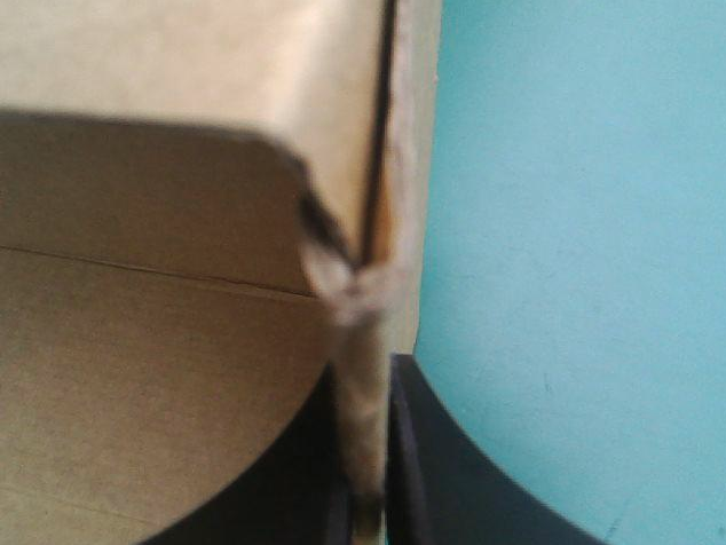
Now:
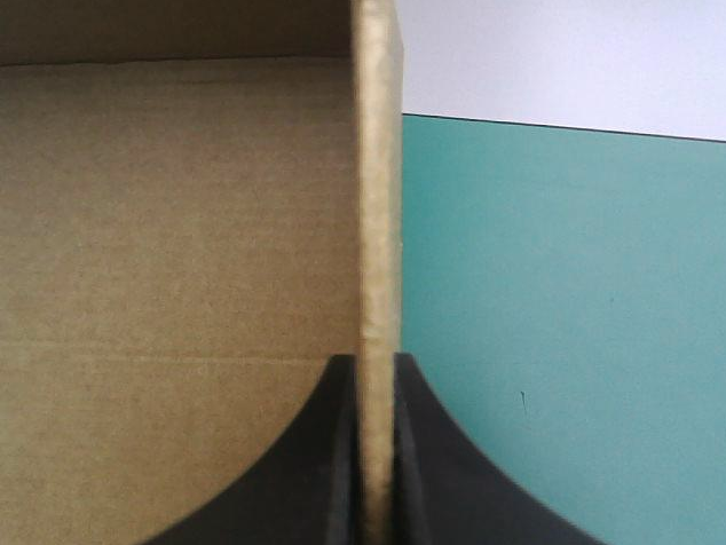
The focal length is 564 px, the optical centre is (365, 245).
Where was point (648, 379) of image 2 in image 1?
out of view
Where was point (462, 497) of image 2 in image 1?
on the gripper
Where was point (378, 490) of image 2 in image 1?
moved
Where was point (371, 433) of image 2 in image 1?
moved
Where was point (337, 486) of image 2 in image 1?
on the gripper
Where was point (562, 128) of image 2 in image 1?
out of view
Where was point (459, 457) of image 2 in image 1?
on the gripper
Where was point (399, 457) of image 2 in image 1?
on the gripper
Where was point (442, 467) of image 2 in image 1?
on the gripper
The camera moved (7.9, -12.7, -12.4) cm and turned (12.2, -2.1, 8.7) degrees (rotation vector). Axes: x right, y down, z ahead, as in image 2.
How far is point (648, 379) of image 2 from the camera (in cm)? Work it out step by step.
In image 1: out of view, so can't triangulate
Depth by eye ≈ 35.1 cm
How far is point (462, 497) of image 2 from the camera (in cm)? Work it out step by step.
In image 1: it moves with the camera, so can't triangulate
Depth by eye ≈ 7.0 cm
